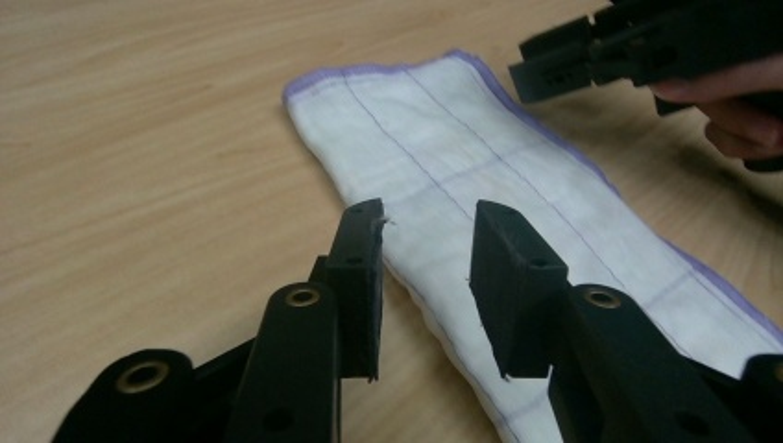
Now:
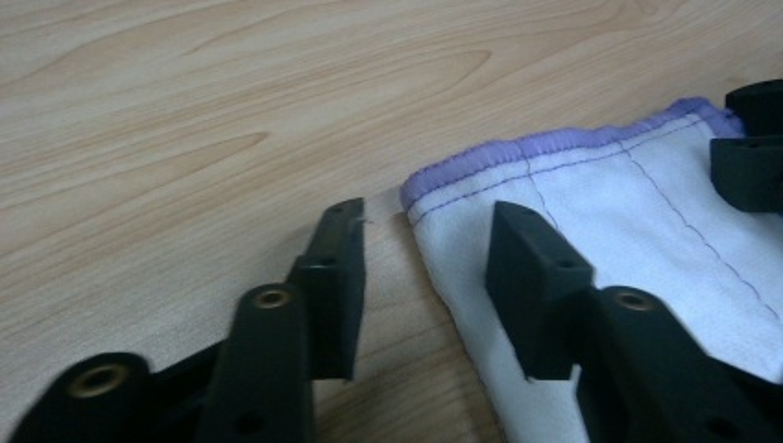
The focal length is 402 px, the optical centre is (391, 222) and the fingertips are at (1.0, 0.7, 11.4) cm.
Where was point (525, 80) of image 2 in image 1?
[362, 54]
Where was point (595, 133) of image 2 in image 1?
[394, 70]
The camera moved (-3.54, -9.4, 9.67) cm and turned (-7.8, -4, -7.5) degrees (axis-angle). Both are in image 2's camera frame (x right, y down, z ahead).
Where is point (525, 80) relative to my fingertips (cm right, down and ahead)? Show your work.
Same point in image 1: (362, 54)
Lens distortion: small
Corrected for the turn = (362, 54) rotated by (7.8, 4, 7.5) degrees = (416, -15)
Parallax in x = 416 − 525 = -109 px
Pixels from centre = 416 − 391 = 25 px
Depth = (focal length × move right − pixels from centre × move ahead) ÷ parallax = (402 × (-3.54) − 25 × 9.67) ÷ (-109) = (-1423.08 − 241.75) ÷ (-109) = -1664.83 ÷ (-109) = 15.3 cm
Right of the camera = (x − centre x) × depth ÷ focal length = (525 − 391) × 15.3 ÷ 402 = 5.1 cm
Down from the camera = (y − centre y) × depth ÷ focal length = (80 − 222) × 15.3 ÷ 402 = -5.4 cm
From the fingertips = (right, down, depth) − fingertips = (5.1, -5.4, 15.3) − (1.0, 0.7, 11.4) = (4.1, -6.1, 3.9) cm
Would closing now pinch that exact spot? no
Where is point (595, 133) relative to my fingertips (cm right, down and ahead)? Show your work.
Same point in image 1: (394, 70)
Lens distortion: small
Corrected for the turn = (394, 70) rotated by (7.8, 4, 7.5) degrees = (448, 7)
Parallax in x = 448 − 595 = -147 px
Pixels from centre = 448 − 391 = 57 px
Depth = (focal length × move right − pixels from centre × move ahead) ÷ parallax = (402 × (-3.54) − 57 × 9.67) ÷ (-147) = (-1423.08 − 551.19) ÷ (-147) = -1974.27 ÷ (-147) = 13.4 cm
Right of the camera = (x − centre x) × depth ÷ focal length = (595 − 391) × 13.4 ÷ 402 = 6.8 cm
Down from the camera = (y − centre y) × depth ÷ focal length = (133 − 222) × 13.4 ÷ 402 = -3.0 cm
From the fingertips = (right, down, depth) − fingertips = (6.8, -3.0, 13.4) − (1.0, 0.7, 11.4) = (5.8, -3.7, 2.0) cm
Would closing now pinch that exact spot? no
